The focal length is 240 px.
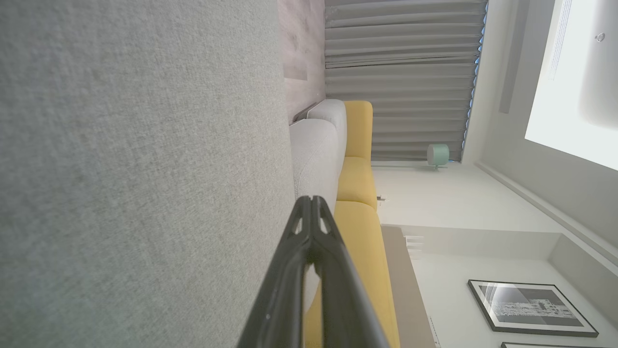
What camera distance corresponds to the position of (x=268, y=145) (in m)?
0.294

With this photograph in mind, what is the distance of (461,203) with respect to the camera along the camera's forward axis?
2.299 metres

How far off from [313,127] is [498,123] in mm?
3069

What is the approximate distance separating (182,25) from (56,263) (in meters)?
0.149

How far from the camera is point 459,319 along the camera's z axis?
56.76 inches

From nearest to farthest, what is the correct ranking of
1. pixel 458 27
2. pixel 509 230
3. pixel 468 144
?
1. pixel 509 230
2. pixel 458 27
3. pixel 468 144

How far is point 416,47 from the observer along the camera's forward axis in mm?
3051

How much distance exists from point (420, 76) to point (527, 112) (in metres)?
1.306

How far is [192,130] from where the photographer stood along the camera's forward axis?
6.33 inches

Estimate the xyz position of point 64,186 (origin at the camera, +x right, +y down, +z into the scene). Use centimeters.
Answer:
(-10.1, 0.1, 9.3)

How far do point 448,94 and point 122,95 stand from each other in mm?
3847

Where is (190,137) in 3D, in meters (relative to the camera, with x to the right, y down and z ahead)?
(-0.080, -0.032, 0.159)

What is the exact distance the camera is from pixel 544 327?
132.1cm

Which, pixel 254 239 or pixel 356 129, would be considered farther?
pixel 356 129

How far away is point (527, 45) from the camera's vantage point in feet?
8.138

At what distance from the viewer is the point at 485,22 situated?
2772 mm

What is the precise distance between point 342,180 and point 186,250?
2002 millimetres

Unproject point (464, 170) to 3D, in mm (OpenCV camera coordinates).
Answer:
(2142, -196, 3214)

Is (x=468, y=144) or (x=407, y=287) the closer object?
(x=407, y=287)

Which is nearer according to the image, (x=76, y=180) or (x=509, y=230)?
(x=76, y=180)

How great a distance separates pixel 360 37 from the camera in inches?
123.88

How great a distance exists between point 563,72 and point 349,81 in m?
2.255

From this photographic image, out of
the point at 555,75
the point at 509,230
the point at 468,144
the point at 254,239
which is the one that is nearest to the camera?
the point at 254,239
